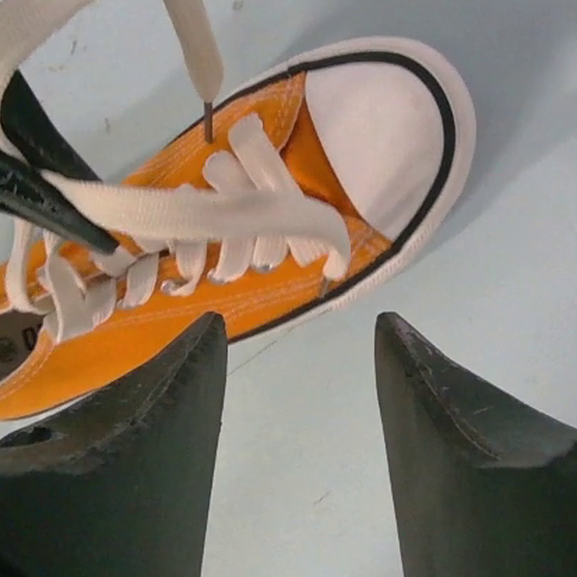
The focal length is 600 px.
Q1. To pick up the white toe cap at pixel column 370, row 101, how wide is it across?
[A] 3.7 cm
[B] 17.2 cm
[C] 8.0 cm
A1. A

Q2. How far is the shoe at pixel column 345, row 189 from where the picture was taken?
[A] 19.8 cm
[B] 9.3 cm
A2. A

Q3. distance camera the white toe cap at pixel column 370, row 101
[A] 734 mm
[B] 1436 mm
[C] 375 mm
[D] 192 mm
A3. D

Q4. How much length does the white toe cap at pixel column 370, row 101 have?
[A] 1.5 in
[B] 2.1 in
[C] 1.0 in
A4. B

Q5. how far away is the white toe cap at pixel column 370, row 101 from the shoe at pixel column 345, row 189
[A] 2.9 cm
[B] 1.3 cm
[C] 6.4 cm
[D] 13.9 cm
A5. A

